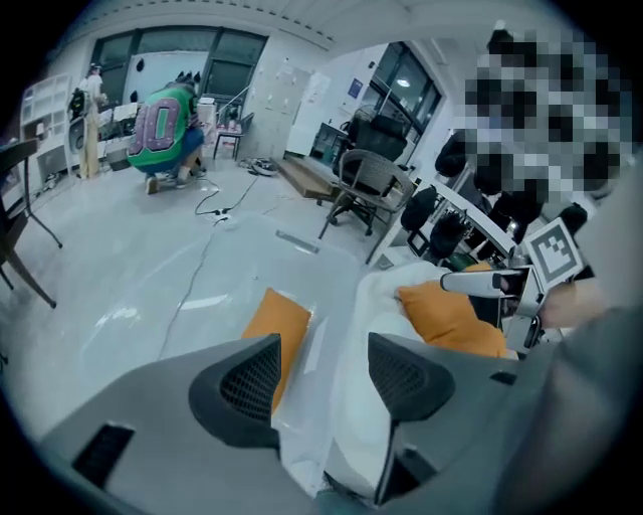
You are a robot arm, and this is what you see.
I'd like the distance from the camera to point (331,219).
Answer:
1.321 m
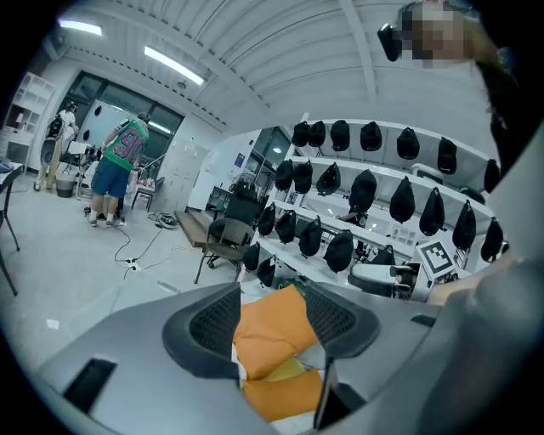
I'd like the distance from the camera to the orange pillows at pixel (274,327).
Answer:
0.517 m
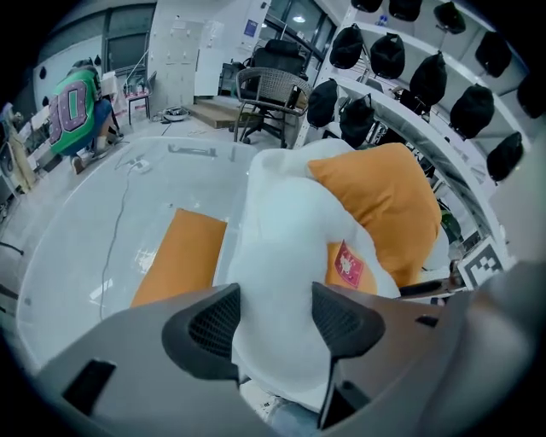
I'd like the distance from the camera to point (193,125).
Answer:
1.205 m
